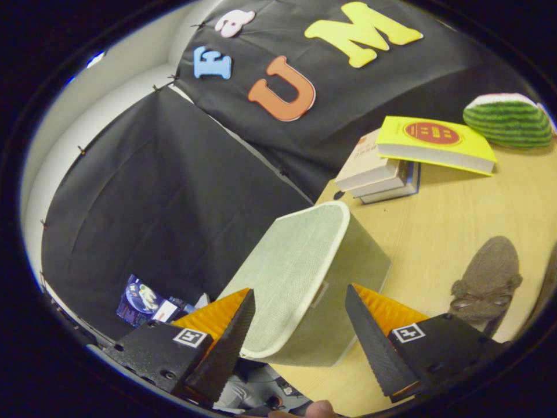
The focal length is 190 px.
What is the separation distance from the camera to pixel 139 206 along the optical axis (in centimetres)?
93.5

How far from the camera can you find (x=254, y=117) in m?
0.84

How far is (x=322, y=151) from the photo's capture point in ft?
2.55

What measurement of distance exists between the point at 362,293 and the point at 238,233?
3.231ft

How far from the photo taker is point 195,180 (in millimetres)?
1018

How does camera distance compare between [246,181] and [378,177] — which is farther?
[246,181]

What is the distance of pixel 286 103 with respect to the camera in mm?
681

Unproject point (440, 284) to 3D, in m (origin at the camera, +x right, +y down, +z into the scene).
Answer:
(0.231, 0.124, 0.179)

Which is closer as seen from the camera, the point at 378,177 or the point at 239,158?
the point at 378,177

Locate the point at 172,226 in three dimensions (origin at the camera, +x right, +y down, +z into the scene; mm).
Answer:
(-627, 110, 989)

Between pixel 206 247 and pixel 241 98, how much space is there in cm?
92.8

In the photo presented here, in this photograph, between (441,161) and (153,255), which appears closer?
(441,161)

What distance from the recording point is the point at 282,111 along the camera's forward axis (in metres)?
0.72

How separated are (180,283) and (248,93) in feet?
4.11

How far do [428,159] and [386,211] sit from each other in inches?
7.53

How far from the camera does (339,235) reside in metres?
0.21

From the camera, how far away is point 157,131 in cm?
98.0

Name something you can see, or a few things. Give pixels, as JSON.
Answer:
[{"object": "brown shoe", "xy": [485, 278]}, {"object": "watermelon-patterned cushion", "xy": [509, 119]}, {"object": "storage box", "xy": [320, 284]}]
